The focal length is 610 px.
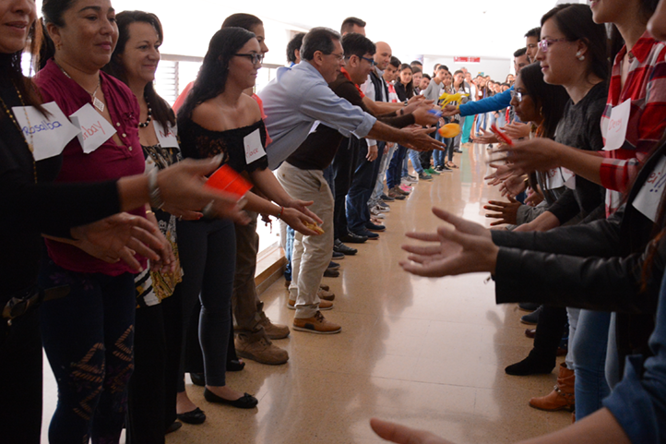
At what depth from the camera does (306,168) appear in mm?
3861

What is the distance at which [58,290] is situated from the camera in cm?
169

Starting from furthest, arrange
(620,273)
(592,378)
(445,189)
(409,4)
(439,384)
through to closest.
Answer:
(409,4)
(445,189)
(439,384)
(592,378)
(620,273)

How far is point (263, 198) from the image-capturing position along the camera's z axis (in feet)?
8.94

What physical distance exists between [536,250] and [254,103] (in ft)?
5.92

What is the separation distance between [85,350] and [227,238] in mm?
1019

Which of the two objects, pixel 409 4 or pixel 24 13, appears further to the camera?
pixel 409 4

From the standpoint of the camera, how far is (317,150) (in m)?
3.85

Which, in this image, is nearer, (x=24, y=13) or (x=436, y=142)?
(x=24, y=13)

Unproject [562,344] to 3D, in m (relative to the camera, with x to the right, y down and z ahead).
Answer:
(1.37, 0.73, 3.68)

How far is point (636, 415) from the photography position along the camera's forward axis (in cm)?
84

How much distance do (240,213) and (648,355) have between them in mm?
970

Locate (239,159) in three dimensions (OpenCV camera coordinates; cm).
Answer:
(-42, -28, 272)

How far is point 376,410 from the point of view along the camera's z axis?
290 centimetres

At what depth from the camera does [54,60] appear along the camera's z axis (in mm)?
1840

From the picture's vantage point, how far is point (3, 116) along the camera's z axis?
1339mm

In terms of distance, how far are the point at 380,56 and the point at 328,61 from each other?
3406 millimetres

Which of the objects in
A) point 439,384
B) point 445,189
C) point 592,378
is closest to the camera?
point 592,378

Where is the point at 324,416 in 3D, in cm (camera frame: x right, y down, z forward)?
(-4, 88, 281)

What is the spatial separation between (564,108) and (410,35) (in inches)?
729

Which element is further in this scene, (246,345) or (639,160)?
(246,345)

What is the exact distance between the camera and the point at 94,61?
1848 millimetres

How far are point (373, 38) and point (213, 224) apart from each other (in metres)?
17.1
